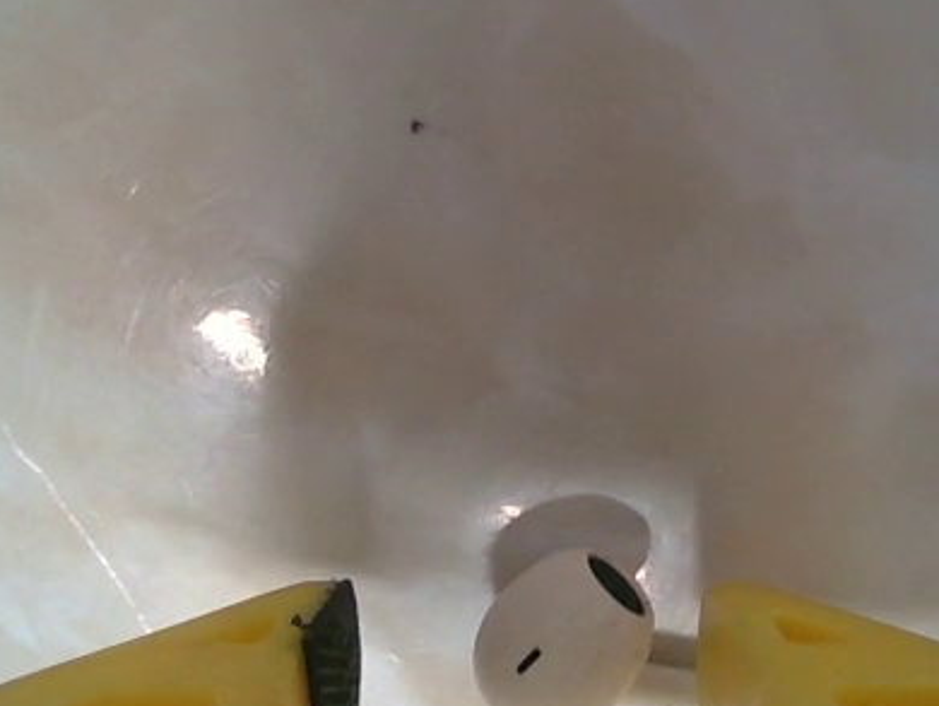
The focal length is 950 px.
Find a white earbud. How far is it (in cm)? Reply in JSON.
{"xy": [564, 634], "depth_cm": 9.1}
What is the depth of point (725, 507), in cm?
9.6
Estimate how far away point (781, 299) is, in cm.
8.8
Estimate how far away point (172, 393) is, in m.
0.10
